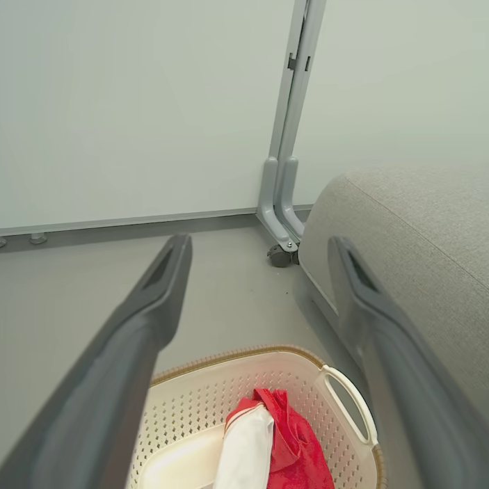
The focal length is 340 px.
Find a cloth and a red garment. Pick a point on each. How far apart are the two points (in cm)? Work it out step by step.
Cloth: pixel (245, 460), depth ≈ 42.4 cm
Red garment: pixel (297, 441), depth ≈ 40.8 cm
Difference across the image ≈ 7.2 cm
Depth difference = 42.4 - 40.8 = 1.6 cm
Straight-line distance = sqrt(difference across the image^2 + depth difference^2) = sqrt(7.2^2 + 1.6^2) = 7.4 cm
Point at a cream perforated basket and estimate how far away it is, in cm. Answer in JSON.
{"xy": [195, 392], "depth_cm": 47.1}
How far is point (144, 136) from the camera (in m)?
0.767
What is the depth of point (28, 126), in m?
0.663
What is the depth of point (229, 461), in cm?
43.2
